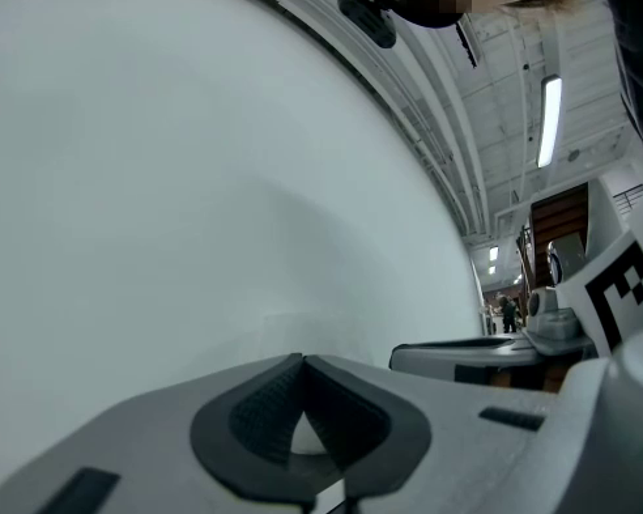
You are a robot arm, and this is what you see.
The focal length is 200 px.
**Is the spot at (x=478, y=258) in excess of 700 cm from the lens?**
no

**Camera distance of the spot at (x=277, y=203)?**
24.6 cm

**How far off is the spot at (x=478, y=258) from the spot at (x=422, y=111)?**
374.8 cm

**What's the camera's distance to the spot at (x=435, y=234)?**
104.9 cm

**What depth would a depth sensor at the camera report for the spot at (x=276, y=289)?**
21.1 cm

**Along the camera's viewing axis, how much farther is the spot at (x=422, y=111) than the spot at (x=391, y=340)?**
86.0 cm

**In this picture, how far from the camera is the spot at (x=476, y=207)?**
231.0 cm

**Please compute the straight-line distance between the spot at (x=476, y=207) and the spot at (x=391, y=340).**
288.1 cm

